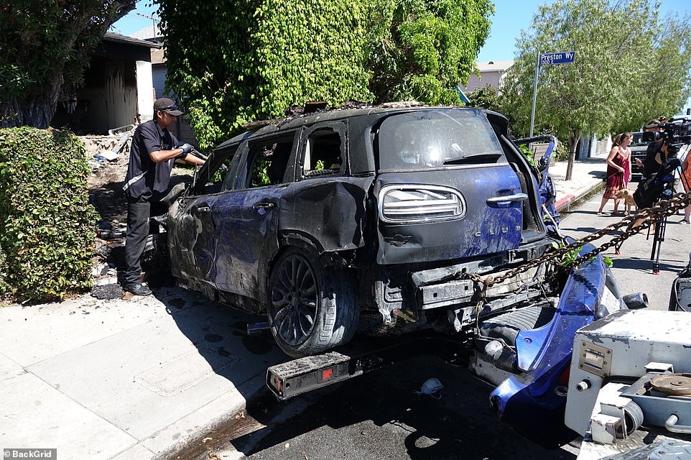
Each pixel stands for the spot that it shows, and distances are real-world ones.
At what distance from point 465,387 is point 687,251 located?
6.33 meters

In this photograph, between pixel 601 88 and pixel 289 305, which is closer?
pixel 289 305

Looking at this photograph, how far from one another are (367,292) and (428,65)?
8104 mm

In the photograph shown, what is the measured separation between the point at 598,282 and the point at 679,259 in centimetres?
550

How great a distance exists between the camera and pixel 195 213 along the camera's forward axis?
4965 mm

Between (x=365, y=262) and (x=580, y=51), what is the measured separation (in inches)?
602

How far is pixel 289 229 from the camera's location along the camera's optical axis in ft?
12.0

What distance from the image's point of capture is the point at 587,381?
2418mm

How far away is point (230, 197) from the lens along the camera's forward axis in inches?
178

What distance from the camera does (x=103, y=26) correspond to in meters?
6.77

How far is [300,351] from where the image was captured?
3.53 m

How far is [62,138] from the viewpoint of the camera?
5.43 m

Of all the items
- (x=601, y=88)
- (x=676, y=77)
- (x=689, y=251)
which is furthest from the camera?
(x=676, y=77)

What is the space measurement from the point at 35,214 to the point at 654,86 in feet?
112

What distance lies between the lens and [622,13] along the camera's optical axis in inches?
663

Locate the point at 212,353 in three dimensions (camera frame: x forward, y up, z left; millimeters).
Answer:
(4676, -1128, 1220)

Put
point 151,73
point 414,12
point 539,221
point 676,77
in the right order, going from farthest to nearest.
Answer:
point 676,77
point 151,73
point 414,12
point 539,221

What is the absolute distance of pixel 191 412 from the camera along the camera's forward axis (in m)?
3.76

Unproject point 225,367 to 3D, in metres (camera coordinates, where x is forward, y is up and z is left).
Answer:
(4.43, -1.19, 1.04)

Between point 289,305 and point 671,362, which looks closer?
point 671,362

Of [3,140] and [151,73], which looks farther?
[151,73]

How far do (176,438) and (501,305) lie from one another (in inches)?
94.4

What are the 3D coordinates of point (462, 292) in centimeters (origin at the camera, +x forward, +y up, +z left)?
(323, -39, -74)
